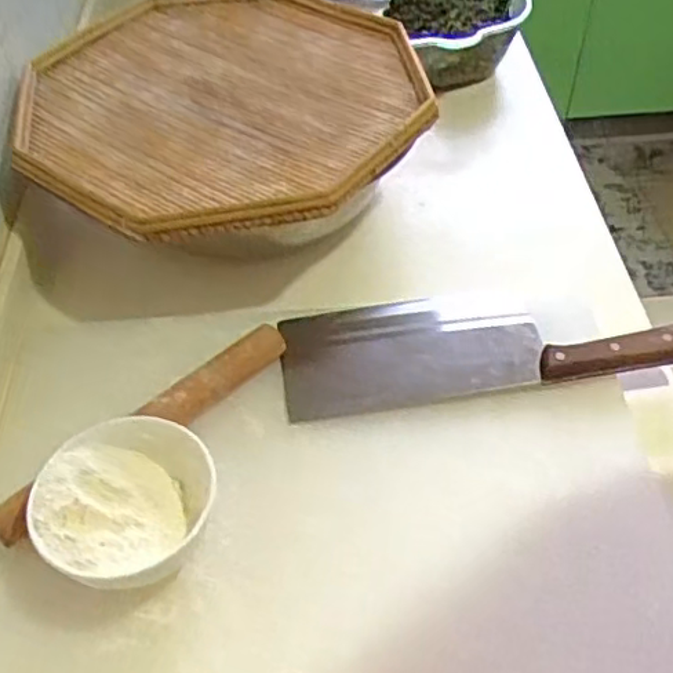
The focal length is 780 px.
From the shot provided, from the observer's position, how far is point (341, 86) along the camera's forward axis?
728 mm

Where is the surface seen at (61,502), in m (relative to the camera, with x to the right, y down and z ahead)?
(-0.171, 0.103, 0.486)

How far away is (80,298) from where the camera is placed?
0.818 metres

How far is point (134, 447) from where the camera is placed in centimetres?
53.0

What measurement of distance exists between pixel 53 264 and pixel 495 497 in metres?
0.517

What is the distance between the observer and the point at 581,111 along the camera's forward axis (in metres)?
2.053

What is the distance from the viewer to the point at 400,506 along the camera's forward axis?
54.2 centimetres

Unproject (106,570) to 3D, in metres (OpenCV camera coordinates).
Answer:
(-0.134, 0.137, 0.457)

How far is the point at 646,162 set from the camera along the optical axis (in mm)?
2009

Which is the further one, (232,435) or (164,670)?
(232,435)

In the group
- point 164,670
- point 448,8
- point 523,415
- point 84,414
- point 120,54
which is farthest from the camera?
point 448,8

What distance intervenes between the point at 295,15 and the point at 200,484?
527mm

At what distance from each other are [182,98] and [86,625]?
0.472m

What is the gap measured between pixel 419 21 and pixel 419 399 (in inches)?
21.74

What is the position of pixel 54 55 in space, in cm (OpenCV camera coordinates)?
(-28.3, -28.2, 78.4)

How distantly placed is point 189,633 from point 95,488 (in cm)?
10.9

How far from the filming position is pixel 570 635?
0.480m

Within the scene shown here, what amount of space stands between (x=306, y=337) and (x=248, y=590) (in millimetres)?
209

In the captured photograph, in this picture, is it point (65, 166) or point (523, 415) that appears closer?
point (523, 415)

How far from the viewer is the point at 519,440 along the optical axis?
56.4 cm

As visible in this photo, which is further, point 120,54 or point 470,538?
point 120,54

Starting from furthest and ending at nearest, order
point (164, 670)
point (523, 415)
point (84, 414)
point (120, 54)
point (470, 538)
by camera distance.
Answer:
1. point (120, 54)
2. point (84, 414)
3. point (523, 415)
4. point (470, 538)
5. point (164, 670)

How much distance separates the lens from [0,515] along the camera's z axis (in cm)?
51.7
